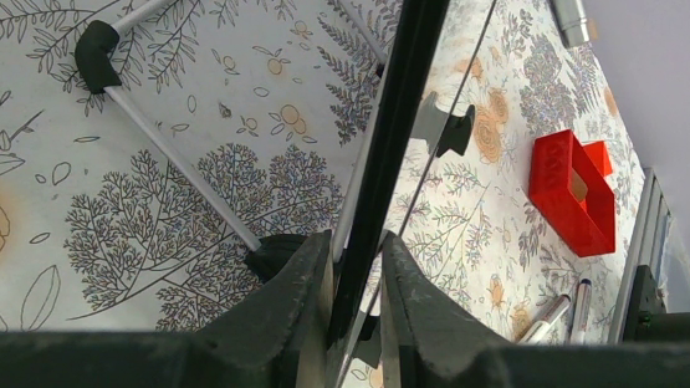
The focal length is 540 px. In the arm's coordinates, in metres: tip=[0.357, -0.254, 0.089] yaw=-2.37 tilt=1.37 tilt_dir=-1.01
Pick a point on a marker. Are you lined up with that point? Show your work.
Marker: pixel (557, 307)
Spot straight below the gripper: (201, 286)
Gap right in the picture ≈ 0.300 m
Gap up in the picture ≈ 0.030 m, after correcting for the viewing angle (in raw pixels, the point is below the landing spot)
Picture right, in the arm's axes = (cos(yaw), sin(yaw)) = (cos(-2.37), sin(-2.37)) = (-0.717, -0.697)
Picture up, in the arm's axes = (-sin(yaw), cos(yaw)) = (0.697, -0.717)
Move = gap right × picture right + gap up × picture up = 0.300 × (-0.717, -0.697) + 0.030 × (0.697, -0.717) = (-0.194, -0.231) m
New position = tip + move = (0.357, -0.254) + (-0.194, -0.231) = (0.163, -0.485) m
Length of the move = √((-0.194)² + (-0.231)²) = 0.302 m
Lined up (within 0.02 m)? 0.302 ≥ 0.02, so no
